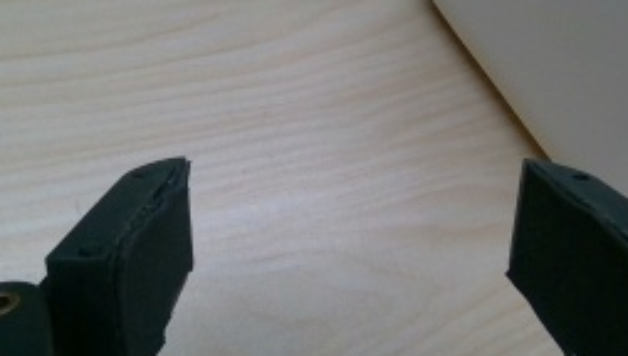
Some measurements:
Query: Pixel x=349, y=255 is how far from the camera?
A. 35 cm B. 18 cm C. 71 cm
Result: B
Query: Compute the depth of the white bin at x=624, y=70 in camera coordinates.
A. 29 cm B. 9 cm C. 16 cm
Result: C
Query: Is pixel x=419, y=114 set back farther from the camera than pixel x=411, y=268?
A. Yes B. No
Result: A
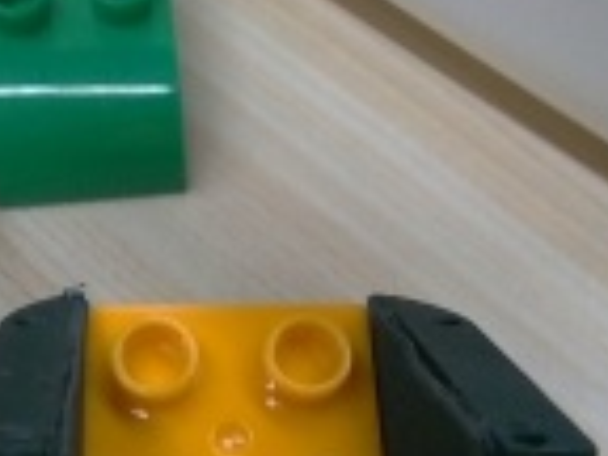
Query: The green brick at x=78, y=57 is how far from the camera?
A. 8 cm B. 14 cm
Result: B
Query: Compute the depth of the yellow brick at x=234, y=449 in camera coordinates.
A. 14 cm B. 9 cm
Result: B
